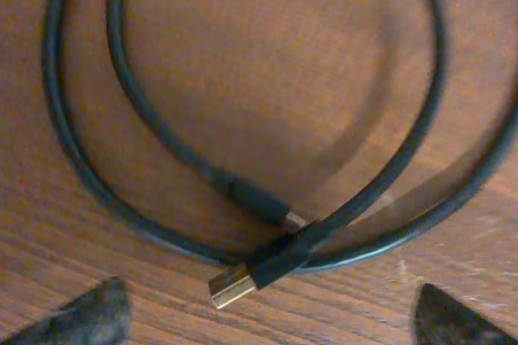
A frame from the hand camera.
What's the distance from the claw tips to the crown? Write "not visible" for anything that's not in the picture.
not visible
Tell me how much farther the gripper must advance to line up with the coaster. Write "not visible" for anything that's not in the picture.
not visible
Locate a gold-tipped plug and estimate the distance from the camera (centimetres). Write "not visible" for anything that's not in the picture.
x=230, y=287, 12.0 centimeters
